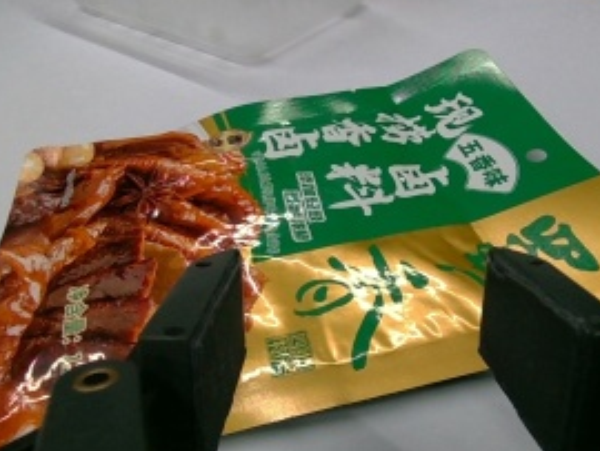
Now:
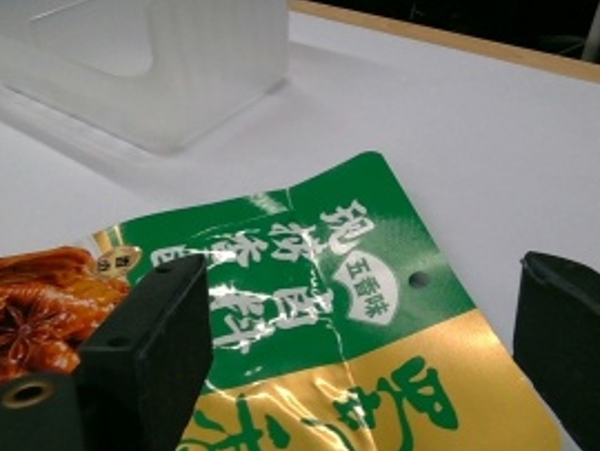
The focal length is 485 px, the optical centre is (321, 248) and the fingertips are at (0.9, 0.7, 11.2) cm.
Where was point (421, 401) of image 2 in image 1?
[556, 250]
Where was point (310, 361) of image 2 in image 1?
[435, 221]
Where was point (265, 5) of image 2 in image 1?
out of view
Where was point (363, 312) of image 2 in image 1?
[482, 183]
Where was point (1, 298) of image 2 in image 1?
[119, 168]
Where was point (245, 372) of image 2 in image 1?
[372, 228]
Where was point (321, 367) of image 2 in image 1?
[447, 226]
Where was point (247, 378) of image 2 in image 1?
[376, 233]
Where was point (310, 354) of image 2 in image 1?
[434, 216]
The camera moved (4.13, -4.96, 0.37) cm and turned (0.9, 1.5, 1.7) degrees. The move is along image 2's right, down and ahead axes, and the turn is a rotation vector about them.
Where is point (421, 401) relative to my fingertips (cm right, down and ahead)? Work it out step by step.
In image 1: (556, 250)
Lens distortion: small
With the camera's turn undone = (556, 250) rotated by (-0.9, -1.5, -1.7) degrees = (541, 251)
Disparity in y = 251 - 401 = -150 px
Pixels from centre = 251 - 248 = 3 px
Depth = (focal length * move down - pixels from centre * move ahead) / disparity = (485 * (-4.96) - 3 * 0.37) / (-150) = (-2405.6 - 1.11) / (-150) = -2406.71 / (-150) = 16.0 cm
Right of the camera = (x - centre x) * depth / focal length = (421 - 321) * 16.0 / 485 = 3.3 cm
Down from the camera = (y - centre y) * depth / focal length = (401 - 248) * 16.0 / 485 = 5.0 cm
Offset = (right, down, depth) - fingertips = (3.3, 5.0, 16.0) - (0.9, 0.7, 11.2) = (2.4, 4.3, 4.8) cm
If I closed now, would that point be between the fingertips? no
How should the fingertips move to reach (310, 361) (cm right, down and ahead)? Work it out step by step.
In image 1: (435, 221)
Lens distortion: small
With the camera's turn undone = (435, 221) rotated by (-0.9, -1.5, -1.7) degrees = (421, 226)
Disparity in y = 226 - 361 = -135 px
Pixels from centre = 226 - 248 = -22 px
Depth = (focal length * move down - pixels from centre * move ahead) / disparity = (485 * (-4.96) - (-22) * 0.37) / (-135) = (-2405.6 - (-8.14)) / (-135) = -2397.46 / (-135) = 17.8 cm
Right of the camera = (x - centre x) * depth / focal length = (310 - 321) * 17.8 / 485 = -0.4 cm
Down from the camera = (y - centre y) * depth / focal length = (361 - 248) * 17.8 / 485 = 4.1 cm
Offset = (right, down, depth) - fingertips = (-0.4, 4.1, 17.8) - (0.9, 0.7, 11.2) = (-1.3, 3.4, 6.6) cm
If I closed now, would that point be between the fingertips? no
